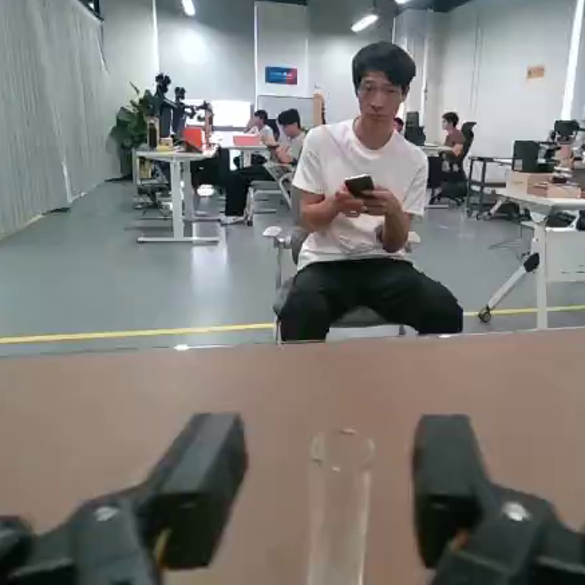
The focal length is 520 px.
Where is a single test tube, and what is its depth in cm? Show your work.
Position in the image: (338, 491)
Endpoints: (309, 506), (370, 507)
Size in the image = √((370 - 309)² + (507 - 506)²) = 61 px
Physical size ≈ 1.7 cm
Depth = focal length · physical size / size in the image = 520 · 1.7 / 61 = 14.5 cm
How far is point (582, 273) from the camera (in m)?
2.61
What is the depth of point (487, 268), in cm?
397.0
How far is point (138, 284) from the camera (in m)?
3.23
